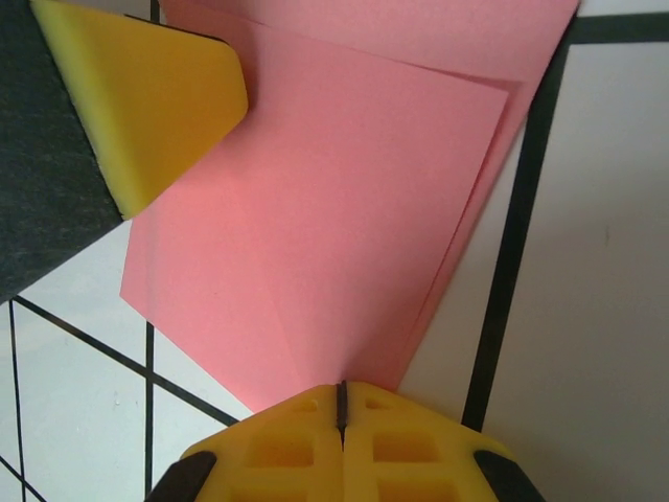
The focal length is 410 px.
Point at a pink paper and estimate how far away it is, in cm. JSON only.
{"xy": [291, 255], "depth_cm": 9.8}
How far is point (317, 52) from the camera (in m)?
0.087
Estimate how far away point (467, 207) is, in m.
0.076
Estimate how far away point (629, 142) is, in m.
0.062
